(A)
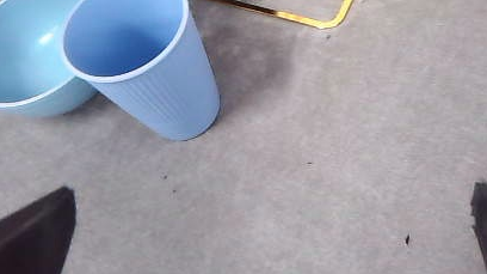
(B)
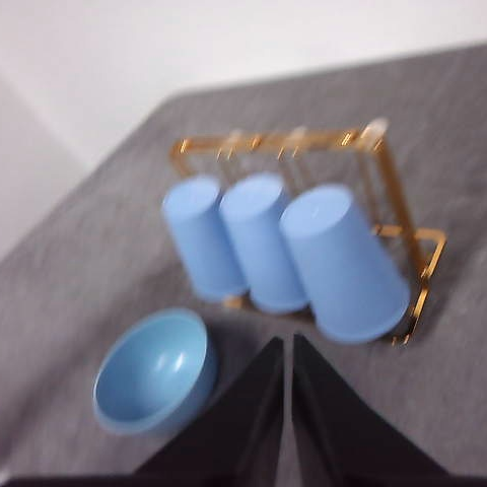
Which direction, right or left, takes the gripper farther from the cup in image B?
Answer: left
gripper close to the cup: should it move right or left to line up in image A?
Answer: left
